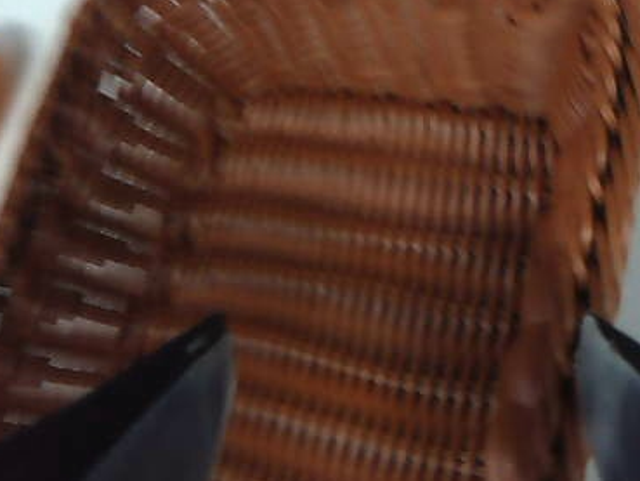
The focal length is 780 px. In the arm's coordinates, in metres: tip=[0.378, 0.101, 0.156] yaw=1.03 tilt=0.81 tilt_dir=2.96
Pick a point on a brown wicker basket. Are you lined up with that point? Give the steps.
Brown wicker basket: pixel (366, 150)
Where the gripper would land if lowered vertically: (494, 407)
Offset right in the image ≈ -0.057 m
Offset up in the image ≈ 0.094 m
Image right, in the arm's axes = (cos(yaw), sin(yaw)) = (cos(1.03), sin(1.03)) = (0.515, 0.857)
Image up, in the arm's axes = (-sin(yaw), cos(yaw)) = (-0.857, 0.515)
Move = offset right × image right + offset up × image up = -0.057 × (0.515, 0.857) + 0.094 × (-0.857, 0.515) = (-0.110, 0.000) m
New position = tip + move = (0.378, 0.101) + (-0.110, 0.000) = (0.268, 0.101) m
Distance to move = √((-0.110)² + 0.000²) = 0.110 m
Lined up (within 0.02 m)? 0.110 ≥ 0.02, so no
